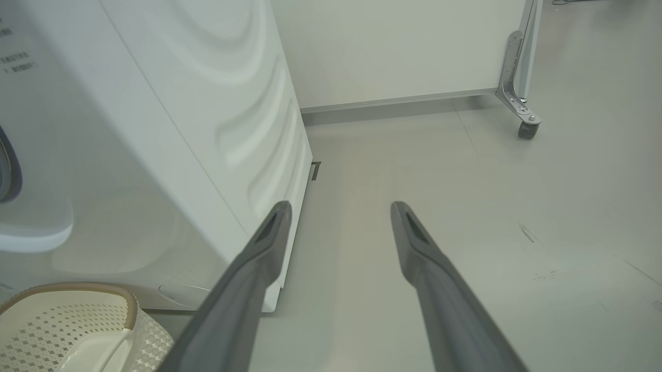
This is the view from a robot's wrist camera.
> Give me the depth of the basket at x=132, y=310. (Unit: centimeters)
33.0 cm.
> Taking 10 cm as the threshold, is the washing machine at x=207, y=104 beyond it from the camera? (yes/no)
Yes.
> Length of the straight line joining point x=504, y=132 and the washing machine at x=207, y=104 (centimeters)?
78.6 cm.
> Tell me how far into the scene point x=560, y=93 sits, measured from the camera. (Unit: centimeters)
81.5 cm.
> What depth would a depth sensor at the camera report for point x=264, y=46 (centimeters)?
44.3 cm.
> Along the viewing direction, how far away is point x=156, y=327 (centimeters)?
37.9 cm.
